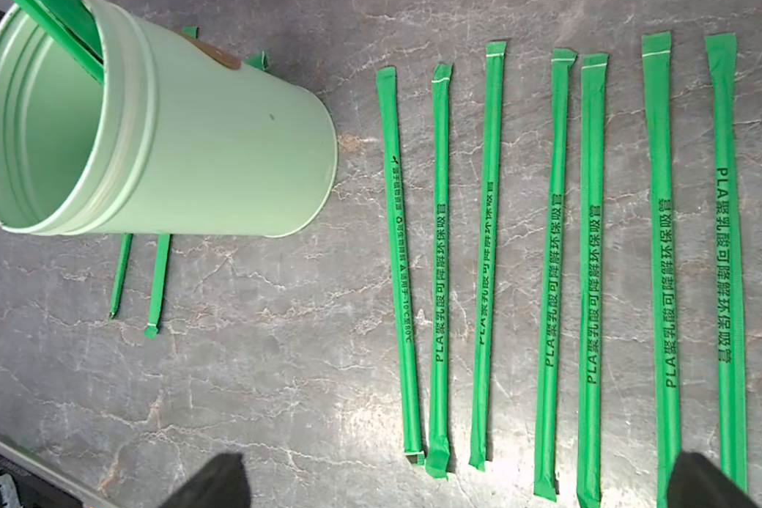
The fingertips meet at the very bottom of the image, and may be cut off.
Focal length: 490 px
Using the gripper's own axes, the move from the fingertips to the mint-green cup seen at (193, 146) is 128 mm to the left, 5 mm up and 163 mm forward.
